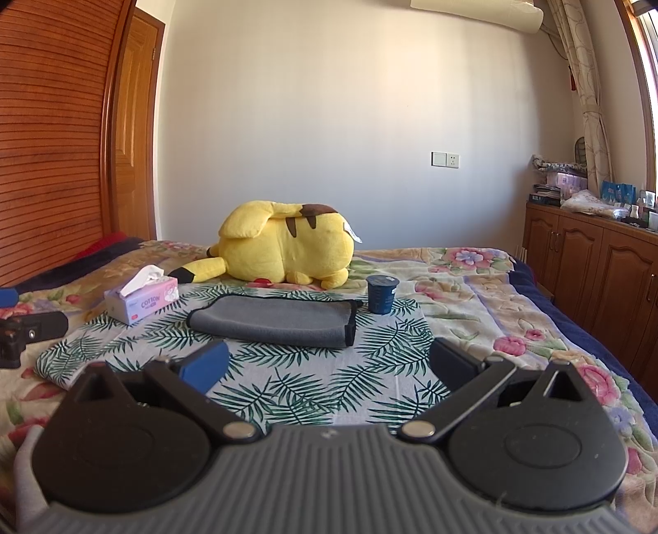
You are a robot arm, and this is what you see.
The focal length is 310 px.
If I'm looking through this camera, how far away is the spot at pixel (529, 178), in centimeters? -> Roughly 159.1 centimeters from the viewpoint.
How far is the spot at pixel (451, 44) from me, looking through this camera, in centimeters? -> Roughly 141.1 centimeters.
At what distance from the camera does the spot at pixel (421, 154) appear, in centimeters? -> The camera is 165.9 centimeters from the spot at pixel (421, 154).
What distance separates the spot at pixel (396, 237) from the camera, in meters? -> 1.824 meters, roughly.
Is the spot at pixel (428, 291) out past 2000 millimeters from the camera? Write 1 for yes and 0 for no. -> 0
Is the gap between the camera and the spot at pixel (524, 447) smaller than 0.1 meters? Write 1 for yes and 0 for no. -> 1
